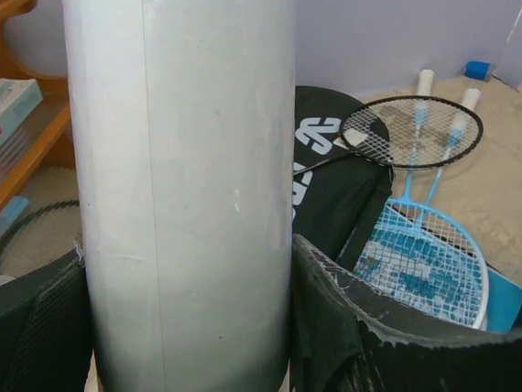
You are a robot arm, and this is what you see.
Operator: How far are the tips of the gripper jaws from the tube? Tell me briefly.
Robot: About 7.0 centimeters straight-line.
